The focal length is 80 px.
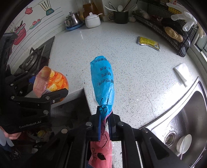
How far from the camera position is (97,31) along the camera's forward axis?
320mm

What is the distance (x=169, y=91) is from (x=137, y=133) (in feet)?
0.62

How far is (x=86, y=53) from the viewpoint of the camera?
25.7 centimetres

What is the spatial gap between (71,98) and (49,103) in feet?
0.46

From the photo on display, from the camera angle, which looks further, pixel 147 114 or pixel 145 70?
pixel 145 70

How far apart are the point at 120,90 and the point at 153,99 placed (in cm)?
8.9

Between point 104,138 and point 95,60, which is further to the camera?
point 95,60

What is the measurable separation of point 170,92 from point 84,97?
0.26m

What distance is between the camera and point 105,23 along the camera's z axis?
35.1cm

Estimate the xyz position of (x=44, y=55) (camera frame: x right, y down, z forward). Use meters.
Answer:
(-0.319, -0.174, 0.302)

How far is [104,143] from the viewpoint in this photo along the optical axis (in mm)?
86

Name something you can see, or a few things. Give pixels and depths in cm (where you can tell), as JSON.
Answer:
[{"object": "cup", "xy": [51, 81], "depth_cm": 10.5}, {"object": "wrapper", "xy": [103, 80], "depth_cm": 10.0}, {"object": "yellow sachet", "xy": [149, 43], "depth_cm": 23.7}, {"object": "wire rack", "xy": [168, 29]}, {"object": "sink", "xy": [181, 116]}, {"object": "white folded cloth", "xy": [181, 73]}]

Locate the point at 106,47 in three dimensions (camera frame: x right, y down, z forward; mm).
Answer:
(6, -145, 255)

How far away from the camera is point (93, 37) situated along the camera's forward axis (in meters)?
0.30

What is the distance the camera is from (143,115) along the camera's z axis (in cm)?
15.8

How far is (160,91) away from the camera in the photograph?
6.75 inches

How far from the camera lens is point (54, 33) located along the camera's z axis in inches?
15.92

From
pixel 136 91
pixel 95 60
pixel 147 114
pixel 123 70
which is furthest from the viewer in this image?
pixel 123 70
